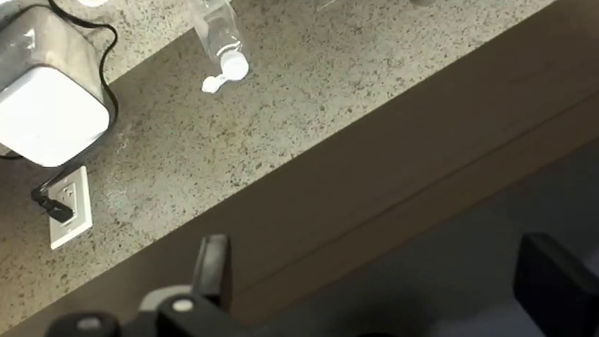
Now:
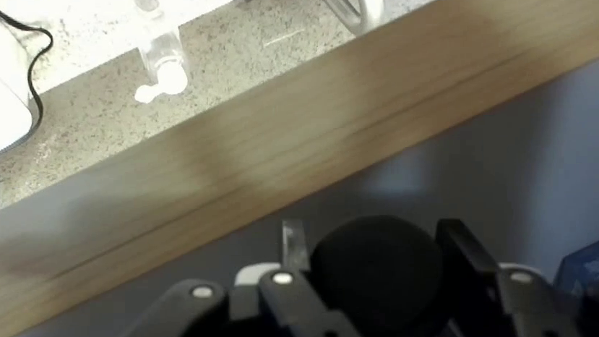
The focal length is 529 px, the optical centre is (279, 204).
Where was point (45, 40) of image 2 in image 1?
[110, 34]
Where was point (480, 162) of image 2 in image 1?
[547, 199]
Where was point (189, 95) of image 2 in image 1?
[250, 75]
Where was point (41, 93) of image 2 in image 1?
[111, 83]
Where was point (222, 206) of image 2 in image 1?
[316, 259]
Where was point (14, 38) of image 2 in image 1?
[82, 36]
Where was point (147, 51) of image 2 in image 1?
[205, 35]
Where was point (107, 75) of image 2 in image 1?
[169, 59]
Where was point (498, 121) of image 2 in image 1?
[562, 168]
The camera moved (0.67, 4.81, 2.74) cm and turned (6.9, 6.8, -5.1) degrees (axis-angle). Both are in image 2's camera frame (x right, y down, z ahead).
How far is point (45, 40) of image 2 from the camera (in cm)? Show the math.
Match in image 1: (110, 34)
Lens distortion: small
Without the rotation = (110, 34) rotated by (-6.9, -6.8, 5.1) degrees = (58, 79)
Parallax in y = 79 - 40 = 39 px
Pixels from centre = 79 - 204 = -125 px
Depth = (focal length * move down - pixels from centre * move ahead) / parallax = (529 * 4.81 - (-125) * 2.74) / 39 = (2544.49 - (-342.5)) / 39 = 2886.99 / 39 = 74.0 cm
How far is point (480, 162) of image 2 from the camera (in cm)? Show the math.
Match in image 1: (547, 199)
Lens distortion: small
Without the rotation = (547, 199) rotated by (-6.9, -6.8, 5.1) degrees = (471, 282)
Parallax in y = 282 - 162 = 120 px
Pixels from centre = 282 - 204 = 78 px
Depth = (focal length * move down - pixels from centre * move ahead) / parallax = (529 * 4.81 - 78 * 2.74) / 120 = (2544.49 - 213.72) / 120 = 2330.77 / 120 = 19.4 cm
